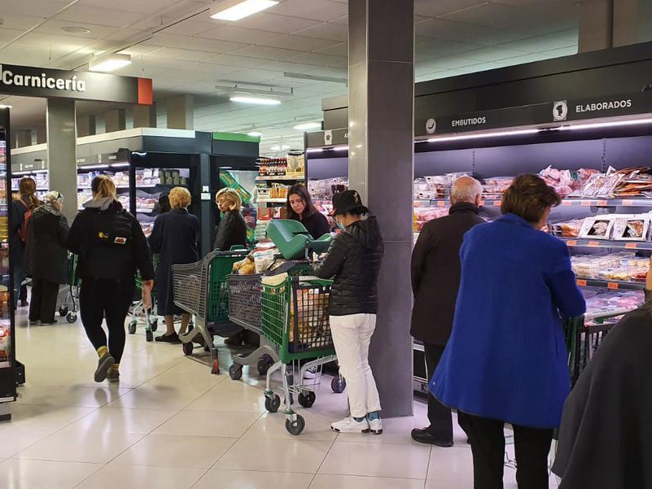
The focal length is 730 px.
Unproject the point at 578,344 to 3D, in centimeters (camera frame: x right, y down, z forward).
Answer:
(122, 48, 347)

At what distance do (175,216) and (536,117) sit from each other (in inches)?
176

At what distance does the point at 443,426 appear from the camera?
4993 mm

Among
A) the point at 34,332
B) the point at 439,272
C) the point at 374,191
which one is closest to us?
the point at 439,272

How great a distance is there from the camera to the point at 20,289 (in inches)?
440

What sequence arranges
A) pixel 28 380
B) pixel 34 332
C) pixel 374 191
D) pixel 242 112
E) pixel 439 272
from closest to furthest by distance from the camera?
pixel 439 272 < pixel 374 191 < pixel 28 380 < pixel 34 332 < pixel 242 112

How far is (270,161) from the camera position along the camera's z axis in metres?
9.30

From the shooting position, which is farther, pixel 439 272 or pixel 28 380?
pixel 28 380

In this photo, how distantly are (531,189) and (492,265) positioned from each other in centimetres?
36

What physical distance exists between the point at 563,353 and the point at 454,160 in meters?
4.39

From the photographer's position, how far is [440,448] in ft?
16.2

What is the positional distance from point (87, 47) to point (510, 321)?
8215 mm

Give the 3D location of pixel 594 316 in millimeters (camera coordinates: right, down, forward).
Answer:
(1280, 346, 3418)

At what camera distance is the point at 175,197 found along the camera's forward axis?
8.38 metres

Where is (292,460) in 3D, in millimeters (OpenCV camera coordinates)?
(-214, 1396, 4743)

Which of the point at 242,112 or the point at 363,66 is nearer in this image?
the point at 363,66

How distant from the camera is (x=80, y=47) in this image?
9.59 m

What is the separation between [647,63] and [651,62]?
0.10 feet

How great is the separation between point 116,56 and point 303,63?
2580mm

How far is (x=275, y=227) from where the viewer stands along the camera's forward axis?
5763mm

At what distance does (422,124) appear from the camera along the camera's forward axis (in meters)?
6.96

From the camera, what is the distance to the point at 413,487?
168 inches

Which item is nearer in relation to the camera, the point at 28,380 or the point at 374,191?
the point at 374,191
